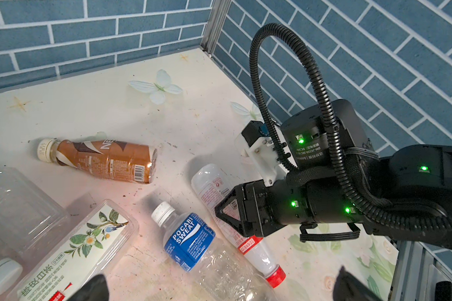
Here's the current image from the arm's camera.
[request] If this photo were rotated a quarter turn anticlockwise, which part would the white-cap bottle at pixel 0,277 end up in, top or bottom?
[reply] bottom
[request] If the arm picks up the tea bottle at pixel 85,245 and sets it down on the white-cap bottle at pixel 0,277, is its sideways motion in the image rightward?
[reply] no
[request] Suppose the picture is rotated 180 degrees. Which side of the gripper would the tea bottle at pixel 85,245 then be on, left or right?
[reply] right
